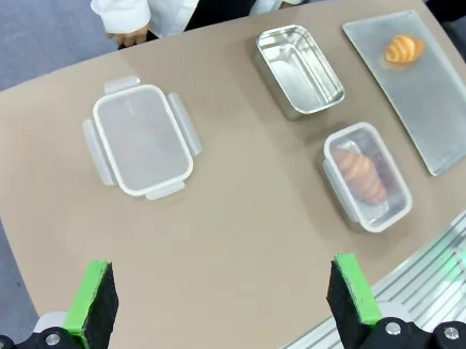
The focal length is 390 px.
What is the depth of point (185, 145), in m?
0.652
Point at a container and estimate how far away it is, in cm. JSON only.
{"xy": [300, 77], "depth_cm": 76.7}
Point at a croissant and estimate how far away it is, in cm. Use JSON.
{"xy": [358, 171], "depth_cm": 68.3}
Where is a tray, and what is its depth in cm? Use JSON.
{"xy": [439, 114], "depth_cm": 84.8}
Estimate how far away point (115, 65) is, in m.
0.677
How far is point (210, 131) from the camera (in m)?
0.678
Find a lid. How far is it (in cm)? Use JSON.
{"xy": [141, 136], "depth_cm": 63.9}
